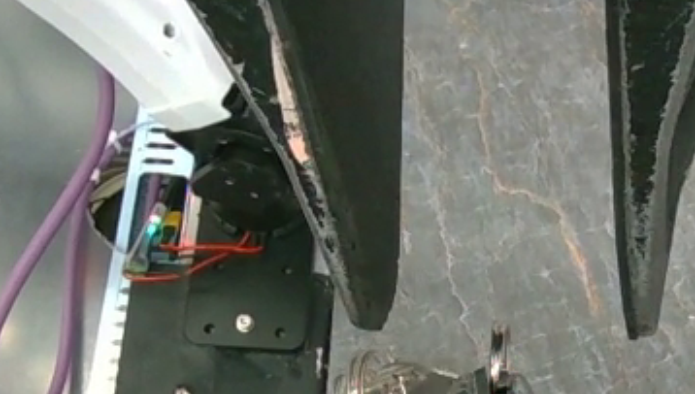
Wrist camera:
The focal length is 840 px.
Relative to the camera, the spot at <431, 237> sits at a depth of 0.535 meters.
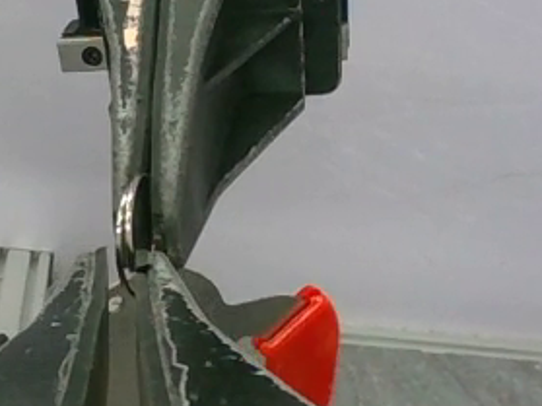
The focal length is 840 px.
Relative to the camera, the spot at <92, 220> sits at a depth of 0.759 meters.
